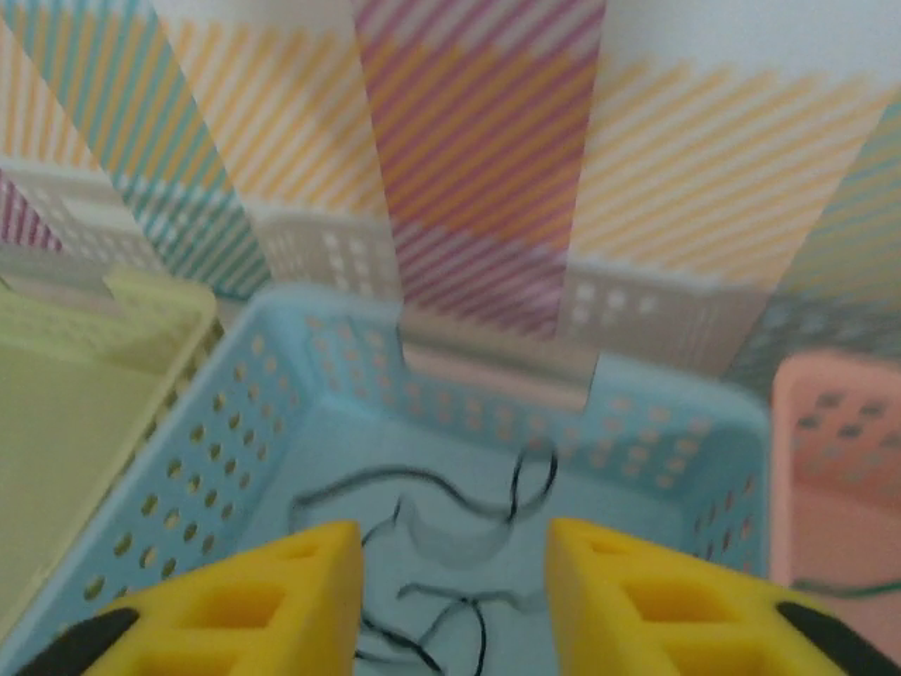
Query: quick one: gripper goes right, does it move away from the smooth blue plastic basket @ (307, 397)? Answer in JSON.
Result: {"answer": true}
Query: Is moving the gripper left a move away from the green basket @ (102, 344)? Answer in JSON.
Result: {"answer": false}
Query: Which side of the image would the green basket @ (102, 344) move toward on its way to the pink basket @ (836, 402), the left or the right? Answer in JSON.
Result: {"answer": "right"}
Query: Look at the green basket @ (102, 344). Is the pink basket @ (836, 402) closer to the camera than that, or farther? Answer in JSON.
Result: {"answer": "closer"}
